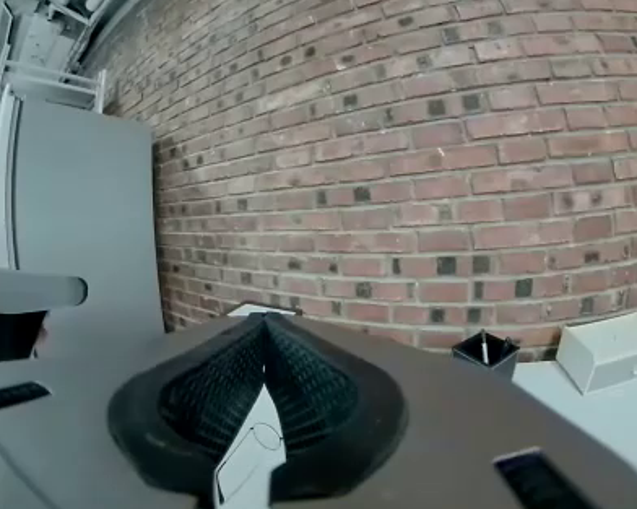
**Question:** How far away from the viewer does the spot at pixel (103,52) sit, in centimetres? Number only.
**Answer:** 92.5

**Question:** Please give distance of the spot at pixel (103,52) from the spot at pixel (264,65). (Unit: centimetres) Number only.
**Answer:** 162.2

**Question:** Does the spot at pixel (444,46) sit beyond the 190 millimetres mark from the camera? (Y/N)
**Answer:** Y

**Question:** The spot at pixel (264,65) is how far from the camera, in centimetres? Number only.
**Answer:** 59.3

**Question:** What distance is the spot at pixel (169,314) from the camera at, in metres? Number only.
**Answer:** 0.976

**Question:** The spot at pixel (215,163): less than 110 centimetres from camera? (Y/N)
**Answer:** Y

